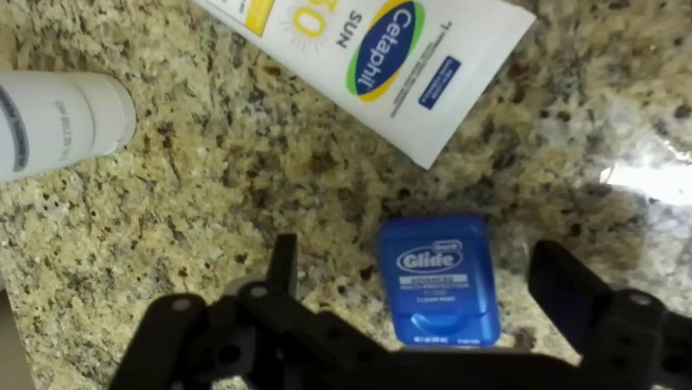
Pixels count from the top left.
> Let me know the depth of the spot at (488, 381).
(a) 8.7 cm
(b) 5.0 cm
a
> Depth reading at the small flat blue box at pixel (439, 282)?
(a) 15.6 cm
(b) 9.7 cm
(c) 6.0 cm
a
> Depth-wise, which is further back, the spot at (19, 20) or the spot at (590, 78)?
(a) the spot at (19, 20)
(b) the spot at (590, 78)
a
> Q: distance between the spot at (442, 224) and the small flat blue box at pixel (439, 282)?
2.1 cm.
> How far back from the lens is the spot at (608, 343)?
(a) 9.1 cm
(b) 16.4 cm
(c) 29.7 cm
a
> The spot at (140, 19) or the spot at (442, 224): which one is farther away from the camera?
(a) the spot at (442, 224)
(b) the spot at (140, 19)
b
